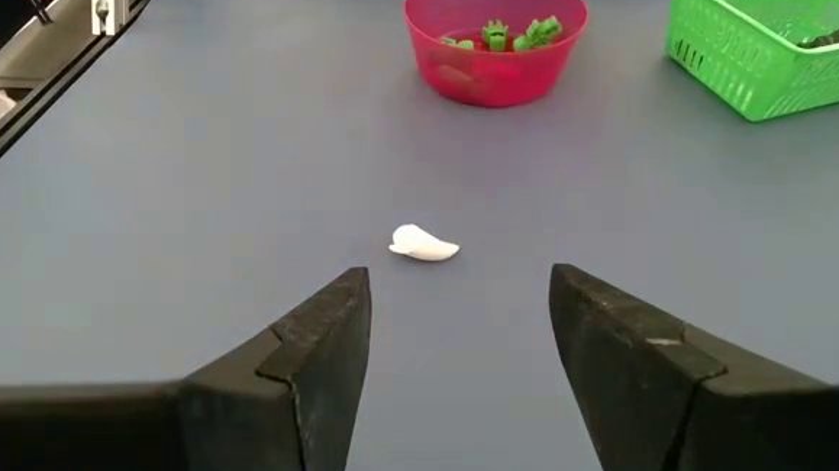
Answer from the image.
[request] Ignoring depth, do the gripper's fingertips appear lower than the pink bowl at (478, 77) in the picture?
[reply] yes
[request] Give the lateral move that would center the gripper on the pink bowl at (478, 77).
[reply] right 0.029 m
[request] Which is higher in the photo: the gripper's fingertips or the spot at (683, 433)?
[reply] the gripper's fingertips
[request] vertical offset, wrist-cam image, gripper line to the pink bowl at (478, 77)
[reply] up 0.033 m
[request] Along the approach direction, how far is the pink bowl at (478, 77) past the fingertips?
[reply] around 0.201 m
